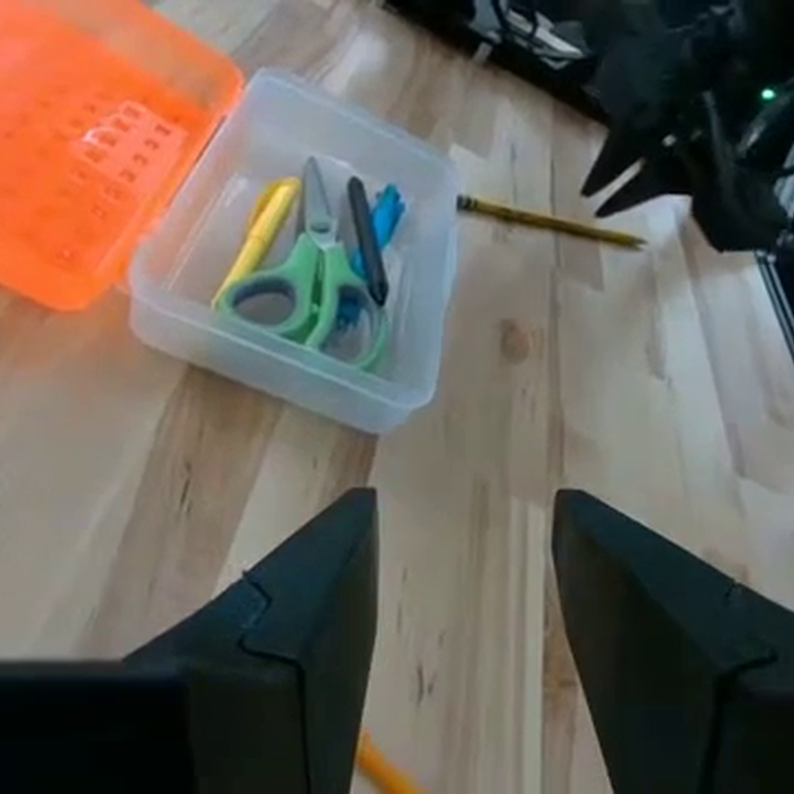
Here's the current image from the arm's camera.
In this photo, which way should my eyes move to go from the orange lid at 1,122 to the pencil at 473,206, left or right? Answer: right
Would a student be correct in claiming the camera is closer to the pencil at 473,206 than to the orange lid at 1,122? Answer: no
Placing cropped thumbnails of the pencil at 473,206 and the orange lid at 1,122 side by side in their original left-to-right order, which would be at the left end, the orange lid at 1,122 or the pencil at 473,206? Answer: the orange lid
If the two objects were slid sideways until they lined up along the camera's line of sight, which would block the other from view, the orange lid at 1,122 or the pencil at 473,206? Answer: the orange lid
